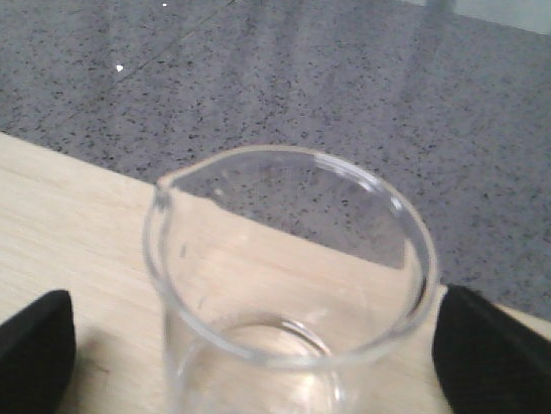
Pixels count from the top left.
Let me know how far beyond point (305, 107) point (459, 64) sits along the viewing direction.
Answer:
~2.6 inches
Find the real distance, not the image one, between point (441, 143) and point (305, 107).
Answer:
~2.9 inches
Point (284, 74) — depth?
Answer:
~11.6 inches
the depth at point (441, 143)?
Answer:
~10.2 inches
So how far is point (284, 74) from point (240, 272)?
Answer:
~6.9 inches
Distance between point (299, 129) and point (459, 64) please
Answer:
~5.9 inches
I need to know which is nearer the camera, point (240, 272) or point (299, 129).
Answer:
point (240, 272)
